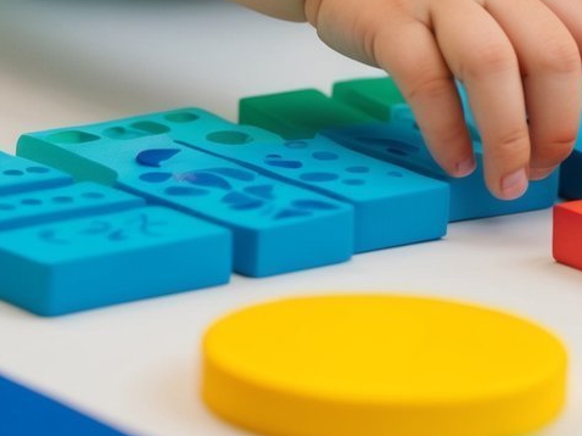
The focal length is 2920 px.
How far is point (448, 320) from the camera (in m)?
0.719
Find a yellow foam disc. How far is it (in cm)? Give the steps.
Position in the image: (381, 373)
Opposite edges: (206, 367), (563, 376)
Span in the image = √((563 - 206)² + (376 - 367)²) = 357 px
Physical span ≈ 8.4 cm
Distance from the camera = focal length × physical span / span in the image = 2920 × 8.4 / 357 = 68.7 cm
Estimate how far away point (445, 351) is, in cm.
70.1
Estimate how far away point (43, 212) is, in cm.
77.9
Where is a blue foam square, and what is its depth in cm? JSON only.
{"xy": [101, 260], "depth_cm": 74.8}
